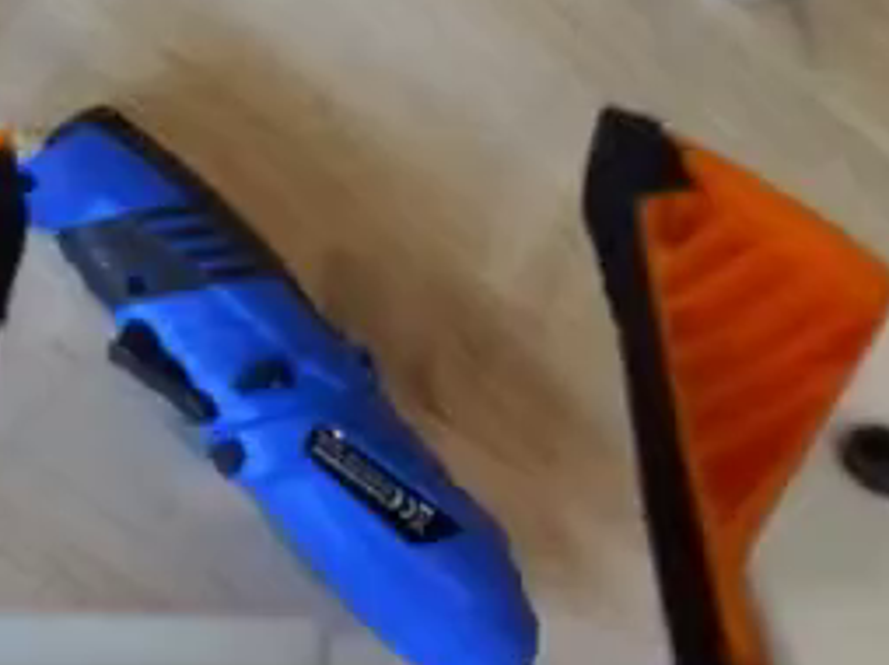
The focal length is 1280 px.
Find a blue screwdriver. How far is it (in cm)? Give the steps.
Location: (229, 341)
Opposite edges: (243, 486), (373, 364)
Size in pixels = √((373 − 243)² + (486 − 364)²) = 178 px
True size ≈ 4.7 cm
Depth = focal length × true size / size in pixels = 1280 × 4.7 / 178 = 33.8 cm
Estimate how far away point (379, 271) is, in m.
0.417
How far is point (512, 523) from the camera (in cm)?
41.2
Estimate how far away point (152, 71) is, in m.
0.407
